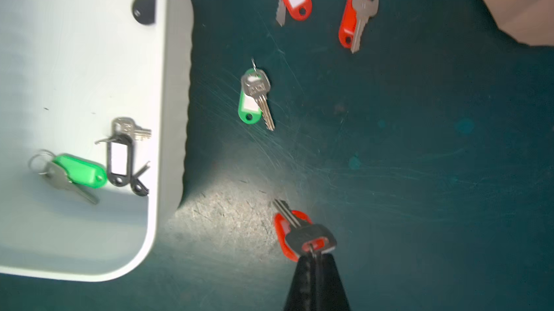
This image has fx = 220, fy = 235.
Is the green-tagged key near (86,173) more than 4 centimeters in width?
No.
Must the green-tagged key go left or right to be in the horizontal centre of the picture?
right
